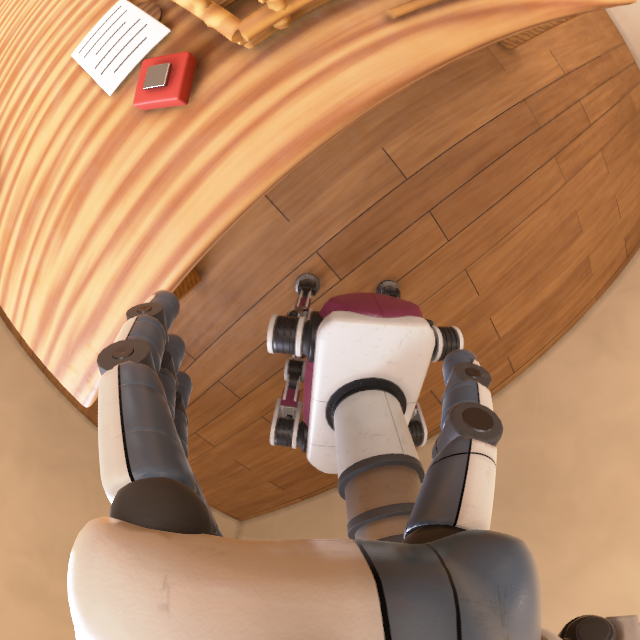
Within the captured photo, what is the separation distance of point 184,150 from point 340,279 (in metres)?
0.85

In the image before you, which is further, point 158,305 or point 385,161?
point 385,161

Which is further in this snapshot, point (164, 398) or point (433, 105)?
point (433, 105)

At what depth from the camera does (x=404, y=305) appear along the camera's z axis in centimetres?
62.5

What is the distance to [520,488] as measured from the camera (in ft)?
2.89

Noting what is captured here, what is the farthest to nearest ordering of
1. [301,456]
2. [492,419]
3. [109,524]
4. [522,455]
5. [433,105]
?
[301,456] → [522,455] → [433,105] → [492,419] → [109,524]

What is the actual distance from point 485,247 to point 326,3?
1.10 metres

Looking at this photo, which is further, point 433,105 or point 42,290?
point 433,105

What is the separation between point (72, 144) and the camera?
240mm

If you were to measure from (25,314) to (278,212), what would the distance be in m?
0.86

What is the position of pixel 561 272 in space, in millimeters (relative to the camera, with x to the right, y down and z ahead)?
(1253, -247, 1067)

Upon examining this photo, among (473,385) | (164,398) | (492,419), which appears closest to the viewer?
(164,398)

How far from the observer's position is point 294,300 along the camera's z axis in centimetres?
111.9

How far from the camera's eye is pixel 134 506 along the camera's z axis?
30 mm

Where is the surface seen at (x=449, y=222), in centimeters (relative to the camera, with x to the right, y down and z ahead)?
(51.4, -38.7, 98.9)

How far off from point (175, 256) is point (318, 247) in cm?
75.5

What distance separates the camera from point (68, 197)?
0.27 metres

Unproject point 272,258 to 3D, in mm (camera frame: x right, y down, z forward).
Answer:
(-181, -235, 1046)

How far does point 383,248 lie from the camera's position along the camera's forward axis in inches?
40.78

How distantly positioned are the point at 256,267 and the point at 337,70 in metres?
0.87

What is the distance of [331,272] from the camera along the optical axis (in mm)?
1074

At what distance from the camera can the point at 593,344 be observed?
40.19 inches

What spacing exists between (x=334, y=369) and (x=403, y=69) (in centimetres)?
54.7
